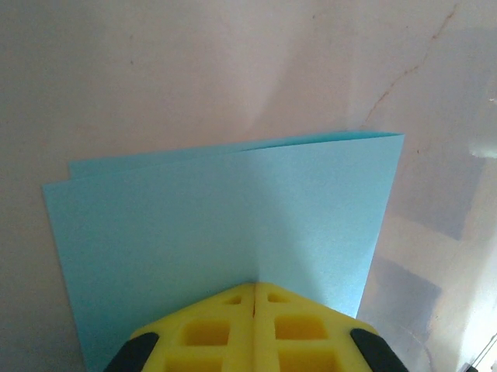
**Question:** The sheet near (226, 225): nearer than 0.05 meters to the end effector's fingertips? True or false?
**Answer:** True

